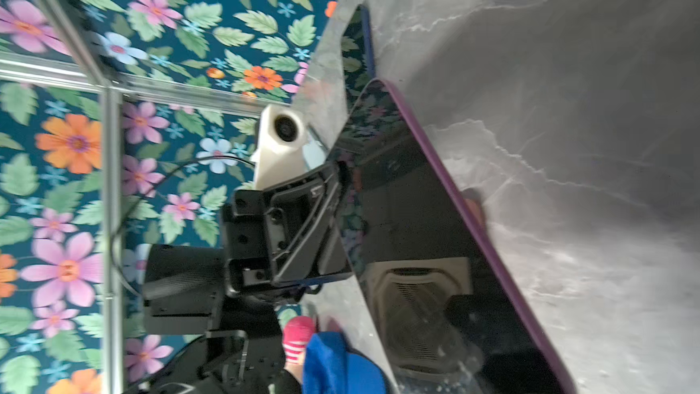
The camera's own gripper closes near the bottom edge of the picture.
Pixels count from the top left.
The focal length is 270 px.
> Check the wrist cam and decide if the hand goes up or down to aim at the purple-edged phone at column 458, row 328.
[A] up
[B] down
A
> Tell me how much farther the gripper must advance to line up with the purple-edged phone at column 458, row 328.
0.014 metres
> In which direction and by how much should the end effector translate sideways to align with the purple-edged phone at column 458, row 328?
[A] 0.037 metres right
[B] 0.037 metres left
A
